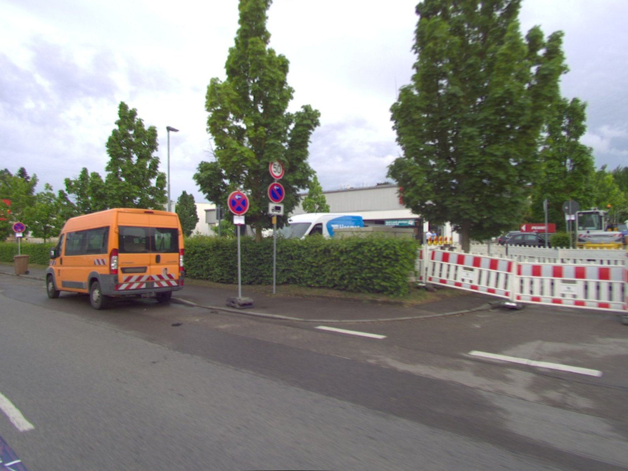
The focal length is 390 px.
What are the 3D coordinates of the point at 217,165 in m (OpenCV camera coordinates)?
(-3.37, -2.36, 13.47)

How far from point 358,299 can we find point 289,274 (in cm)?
266

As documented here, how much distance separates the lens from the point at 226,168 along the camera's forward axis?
1214cm

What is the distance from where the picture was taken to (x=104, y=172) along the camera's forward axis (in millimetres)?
19834

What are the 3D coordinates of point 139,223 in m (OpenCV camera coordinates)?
(-4.43, -0.30, 9.70)

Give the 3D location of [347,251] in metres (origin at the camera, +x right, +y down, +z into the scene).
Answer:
(0.89, 0.43, 10.63)

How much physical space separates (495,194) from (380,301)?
4.06 metres

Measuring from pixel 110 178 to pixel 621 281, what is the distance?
19.6 meters

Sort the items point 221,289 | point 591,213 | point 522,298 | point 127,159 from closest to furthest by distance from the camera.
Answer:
point 522,298 < point 221,289 < point 127,159 < point 591,213

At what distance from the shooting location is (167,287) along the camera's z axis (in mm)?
10196

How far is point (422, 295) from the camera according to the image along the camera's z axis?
33.5 feet

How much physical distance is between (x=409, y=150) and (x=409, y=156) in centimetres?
230

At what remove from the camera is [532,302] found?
9148mm

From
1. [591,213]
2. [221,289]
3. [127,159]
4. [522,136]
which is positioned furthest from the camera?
[591,213]

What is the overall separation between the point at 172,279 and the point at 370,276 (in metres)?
5.23

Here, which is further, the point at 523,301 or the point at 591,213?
the point at 591,213

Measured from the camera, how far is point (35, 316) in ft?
28.8

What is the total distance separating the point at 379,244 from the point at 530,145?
5068mm

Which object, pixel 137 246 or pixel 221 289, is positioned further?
pixel 221 289

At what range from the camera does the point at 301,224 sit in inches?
633

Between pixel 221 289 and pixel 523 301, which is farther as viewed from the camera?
pixel 221 289

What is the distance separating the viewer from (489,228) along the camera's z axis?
11412 millimetres

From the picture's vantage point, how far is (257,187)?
525 inches
